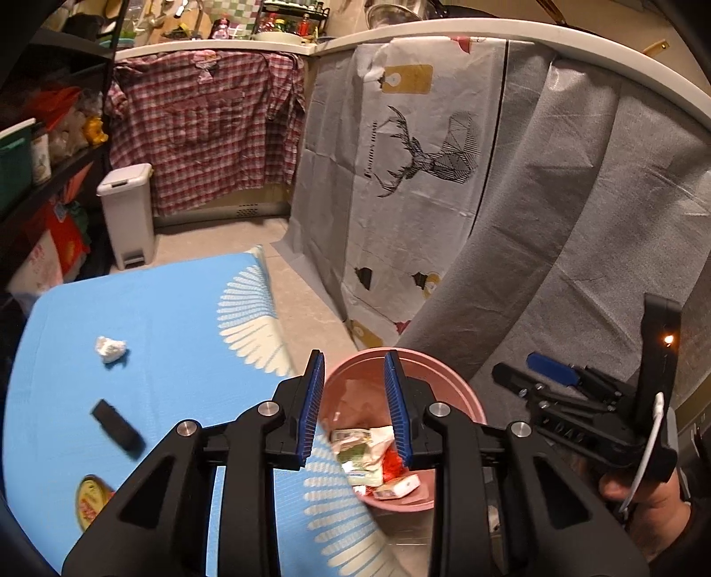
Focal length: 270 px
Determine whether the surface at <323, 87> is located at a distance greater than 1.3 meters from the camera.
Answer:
no
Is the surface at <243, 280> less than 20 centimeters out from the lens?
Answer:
no
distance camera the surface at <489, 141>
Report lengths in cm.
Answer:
about 32.9 centimeters
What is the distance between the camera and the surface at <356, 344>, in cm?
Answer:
about 75.4 centimeters
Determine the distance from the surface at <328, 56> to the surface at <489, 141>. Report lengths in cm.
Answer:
about 76.6 centimeters
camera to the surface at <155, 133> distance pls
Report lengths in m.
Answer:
about 0.682 meters
